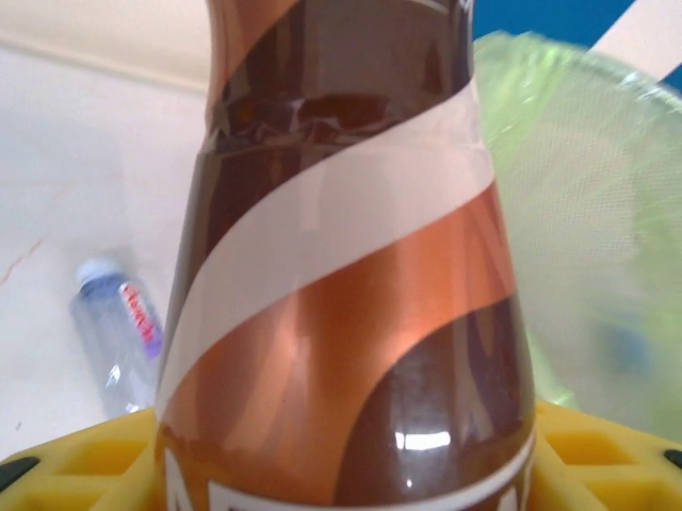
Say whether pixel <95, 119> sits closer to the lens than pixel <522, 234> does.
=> no
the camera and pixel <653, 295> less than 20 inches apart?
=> yes
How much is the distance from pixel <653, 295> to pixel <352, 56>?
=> roughly 13.3 inches
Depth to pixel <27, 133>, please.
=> roughly 15.8 inches
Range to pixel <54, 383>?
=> roughly 12.2 inches
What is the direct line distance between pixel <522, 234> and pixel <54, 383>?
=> roughly 15.1 inches
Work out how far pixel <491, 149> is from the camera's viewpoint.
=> roughly 10.7 inches
